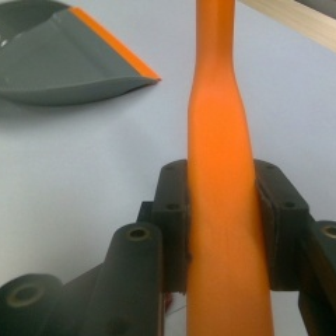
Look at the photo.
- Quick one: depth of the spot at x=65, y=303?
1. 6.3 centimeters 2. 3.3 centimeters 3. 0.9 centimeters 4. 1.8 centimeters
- 1
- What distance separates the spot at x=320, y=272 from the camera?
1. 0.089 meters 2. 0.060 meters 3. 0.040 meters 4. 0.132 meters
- 2
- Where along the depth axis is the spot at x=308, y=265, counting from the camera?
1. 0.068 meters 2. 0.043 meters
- 1
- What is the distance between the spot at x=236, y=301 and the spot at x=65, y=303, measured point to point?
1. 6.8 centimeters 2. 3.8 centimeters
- 2
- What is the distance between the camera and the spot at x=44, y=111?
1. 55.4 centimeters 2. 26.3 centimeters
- 2
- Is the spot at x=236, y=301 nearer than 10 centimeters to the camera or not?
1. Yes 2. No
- 1
